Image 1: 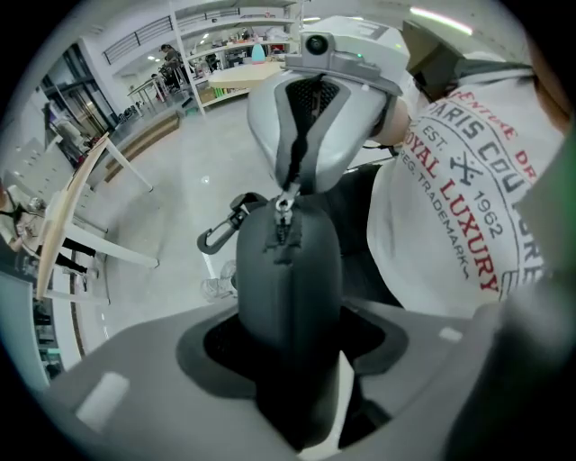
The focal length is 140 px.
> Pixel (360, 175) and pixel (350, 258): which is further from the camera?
pixel (360, 175)
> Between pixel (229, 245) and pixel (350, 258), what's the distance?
around 74.0 cm
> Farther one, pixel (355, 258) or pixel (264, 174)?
pixel (264, 174)
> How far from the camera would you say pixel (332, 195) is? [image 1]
around 41.9 cm
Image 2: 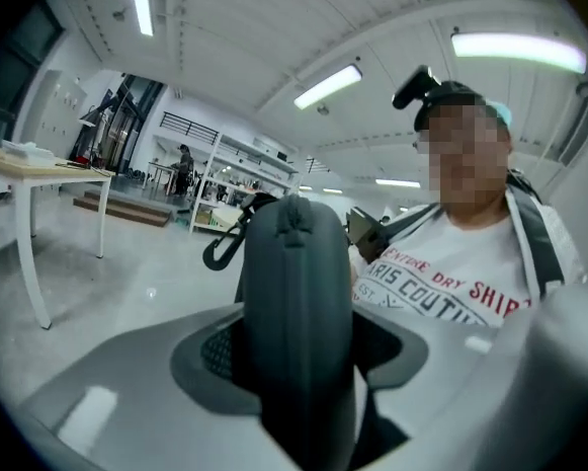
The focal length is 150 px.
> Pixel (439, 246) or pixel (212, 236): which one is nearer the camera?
pixel (439, 246)
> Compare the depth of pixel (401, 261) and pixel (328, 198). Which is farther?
pixel (328, 198)
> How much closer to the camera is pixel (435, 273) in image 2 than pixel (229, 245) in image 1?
65.1 cm
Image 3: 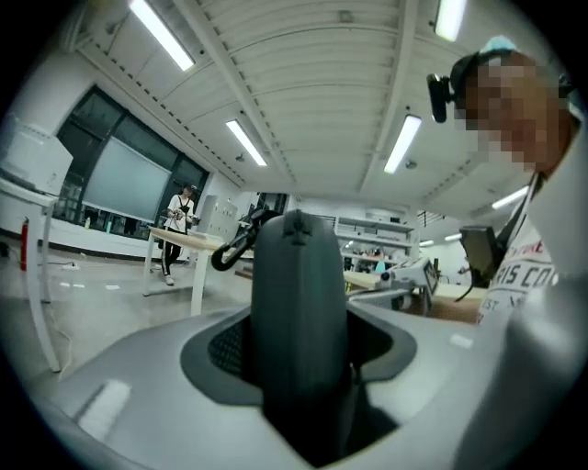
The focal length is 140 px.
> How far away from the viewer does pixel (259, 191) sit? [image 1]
around 98.5 cm
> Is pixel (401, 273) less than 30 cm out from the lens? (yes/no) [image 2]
yes
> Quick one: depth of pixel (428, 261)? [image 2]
around 18.9 cm
